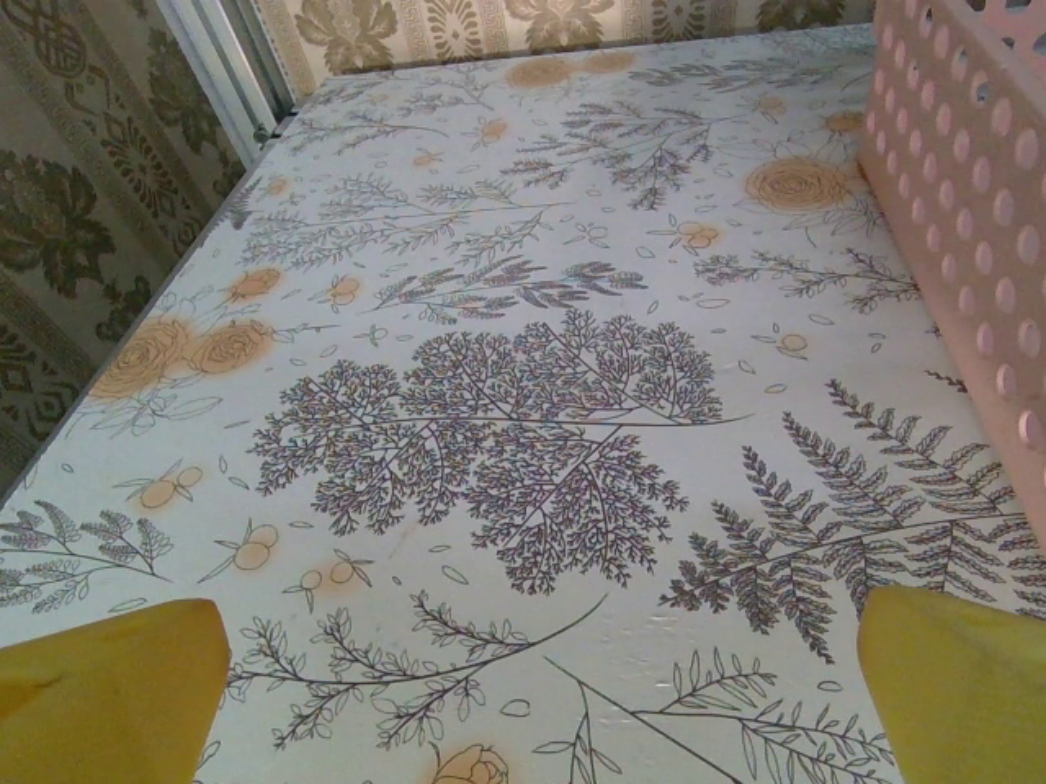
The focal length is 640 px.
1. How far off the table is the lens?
0.16 meters
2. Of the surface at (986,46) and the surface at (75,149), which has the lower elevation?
the surface at (75,149)
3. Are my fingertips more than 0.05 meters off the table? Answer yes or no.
yes
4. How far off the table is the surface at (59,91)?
0.06 meters
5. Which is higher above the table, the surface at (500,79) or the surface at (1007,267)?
the surface at (1007,267)
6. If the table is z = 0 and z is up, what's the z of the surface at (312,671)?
0.00 meters
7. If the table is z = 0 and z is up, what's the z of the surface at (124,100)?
0.03 meters
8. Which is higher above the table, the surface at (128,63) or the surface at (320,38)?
the surface at (128,63)
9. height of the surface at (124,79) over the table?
0.04 meters
